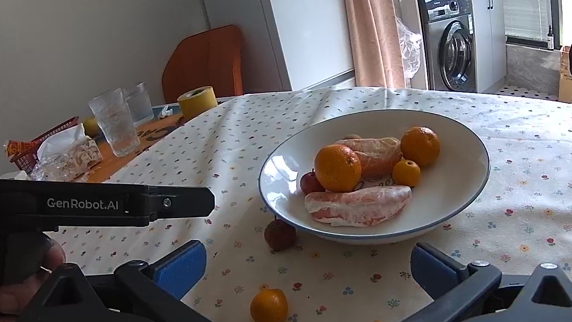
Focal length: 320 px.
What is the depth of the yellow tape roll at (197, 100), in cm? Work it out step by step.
Actual size ~ 7.9 cm
Opposite edges: (180, 110), (214, 92)
Apparent size = sqrt((214 - 180)**2 + (110 - 92)**2) = 38 px
Depth = focal length * actual size / apparent size = 320 * 7.9 / 38 = 66.5 cm
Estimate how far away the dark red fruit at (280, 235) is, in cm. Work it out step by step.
Actual size ~ 2.6 cm
Opposite edges: (272, 220), (287, 248)
Apparent size = sqrt((287 - 272)**2 + (248 - 220)**2) = 32 px
Depth = focal length * actual size / apparent size = 320 * 2.6 / 32 = 26.0 cm
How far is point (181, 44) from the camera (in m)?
1.311
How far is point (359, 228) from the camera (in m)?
0.246
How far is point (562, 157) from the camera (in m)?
0.261
